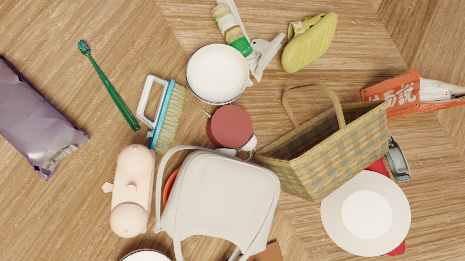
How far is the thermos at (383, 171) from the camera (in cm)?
71.8
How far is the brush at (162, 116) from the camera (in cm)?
60.1
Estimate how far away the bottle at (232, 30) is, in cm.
66.2
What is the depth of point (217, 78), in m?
0.608
